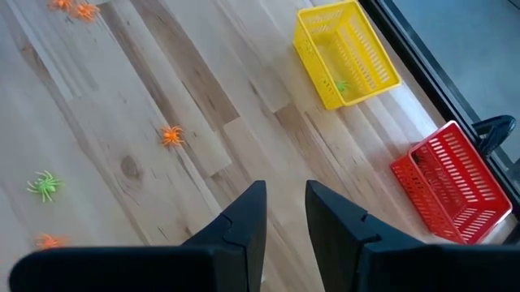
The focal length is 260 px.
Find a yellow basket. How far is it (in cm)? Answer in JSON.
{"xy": [345, 60], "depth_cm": 43.9}
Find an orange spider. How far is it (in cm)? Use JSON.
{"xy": [172, 138], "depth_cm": 33.3}
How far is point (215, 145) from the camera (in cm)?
34.7
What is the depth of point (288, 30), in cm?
42.6
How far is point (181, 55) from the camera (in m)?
0.367
